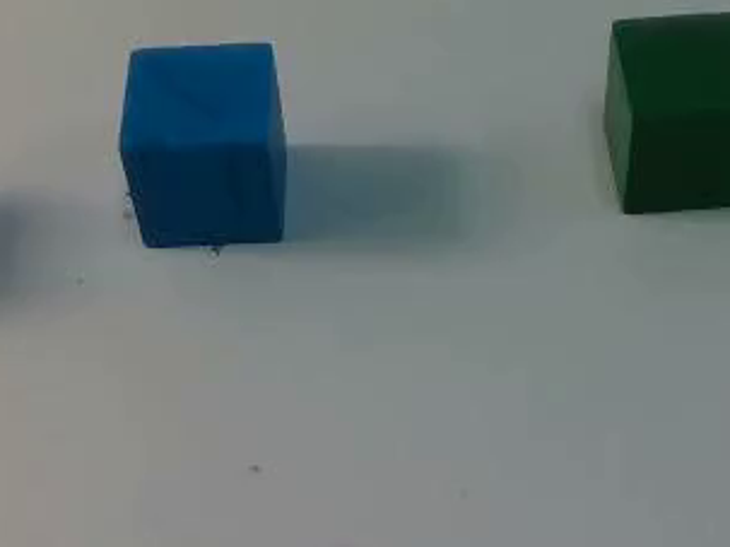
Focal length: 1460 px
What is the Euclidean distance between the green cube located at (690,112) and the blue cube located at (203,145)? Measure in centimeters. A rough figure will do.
16 cm.
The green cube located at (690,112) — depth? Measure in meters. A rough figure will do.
0.48 m.
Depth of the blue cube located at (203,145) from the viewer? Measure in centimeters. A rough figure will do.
48 cm.
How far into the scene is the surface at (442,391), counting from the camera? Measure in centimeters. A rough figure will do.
47 cm.
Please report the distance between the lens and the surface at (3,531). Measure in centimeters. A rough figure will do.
45 cm.
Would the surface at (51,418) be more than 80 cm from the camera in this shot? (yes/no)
No.
